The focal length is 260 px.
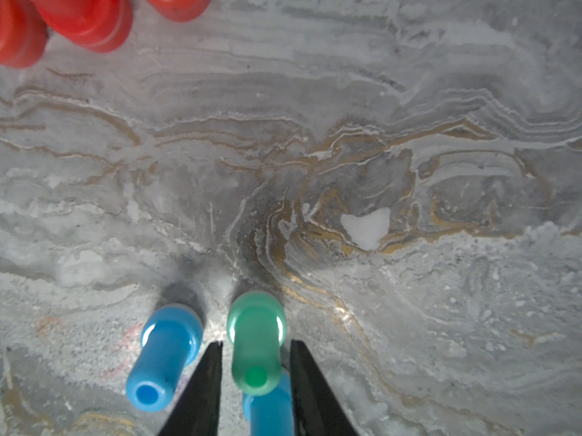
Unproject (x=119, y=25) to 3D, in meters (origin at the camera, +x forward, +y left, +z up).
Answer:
(0.084, 0.061, 0.064)

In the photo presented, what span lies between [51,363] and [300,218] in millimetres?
141

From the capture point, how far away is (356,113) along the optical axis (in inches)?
4.29

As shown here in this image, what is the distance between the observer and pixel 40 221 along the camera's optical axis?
4.07 inches

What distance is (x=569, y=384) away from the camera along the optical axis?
15.4 cm

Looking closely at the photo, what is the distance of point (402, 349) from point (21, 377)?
19.1cm

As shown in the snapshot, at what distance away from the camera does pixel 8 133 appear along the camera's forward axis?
94mm

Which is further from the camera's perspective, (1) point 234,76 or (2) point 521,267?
(2) point 521,267

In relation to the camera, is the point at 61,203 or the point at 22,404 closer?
the point at 61,203

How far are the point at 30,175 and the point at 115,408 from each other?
0.379 ft

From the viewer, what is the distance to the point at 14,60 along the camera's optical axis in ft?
0.27

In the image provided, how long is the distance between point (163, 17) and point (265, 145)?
0.06 metres

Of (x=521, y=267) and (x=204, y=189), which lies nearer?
(x=204, y=189)

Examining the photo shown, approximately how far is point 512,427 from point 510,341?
50 mm

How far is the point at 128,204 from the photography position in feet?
0.35

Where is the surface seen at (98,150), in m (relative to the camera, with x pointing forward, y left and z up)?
(0.100, 0.080, 0.026)

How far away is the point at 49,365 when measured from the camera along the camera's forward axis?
121 mm

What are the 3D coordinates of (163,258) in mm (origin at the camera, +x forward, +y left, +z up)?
(114, 58, -17)

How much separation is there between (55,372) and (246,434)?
0.10 meters

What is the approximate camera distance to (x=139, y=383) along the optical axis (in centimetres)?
8.8

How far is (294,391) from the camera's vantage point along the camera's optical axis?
0.292 ft
